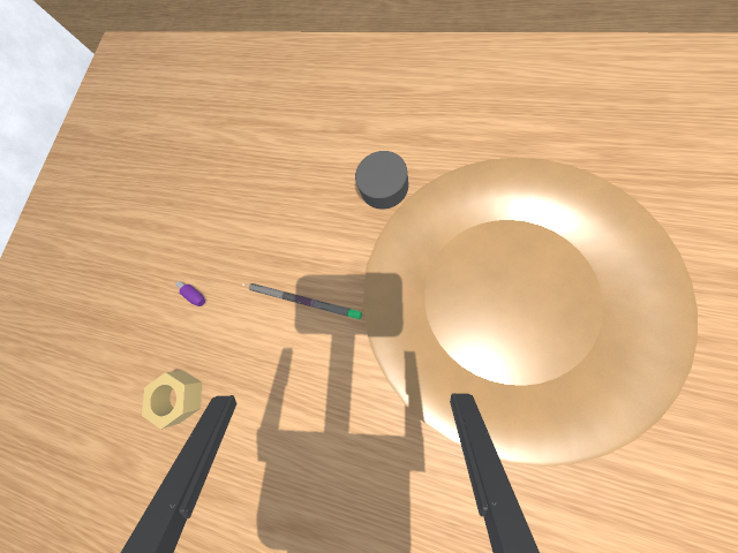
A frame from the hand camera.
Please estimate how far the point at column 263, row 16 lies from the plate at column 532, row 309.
Around 180.5 cm
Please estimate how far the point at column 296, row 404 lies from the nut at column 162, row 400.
Around 12.1 cm
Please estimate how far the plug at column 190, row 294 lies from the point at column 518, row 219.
Around 29.4 cm
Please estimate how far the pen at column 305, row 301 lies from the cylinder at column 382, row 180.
Around 12.3 cm
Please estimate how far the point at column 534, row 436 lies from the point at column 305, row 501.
Around 17.6 cm
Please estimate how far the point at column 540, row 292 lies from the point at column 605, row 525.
Around 15.7 cm
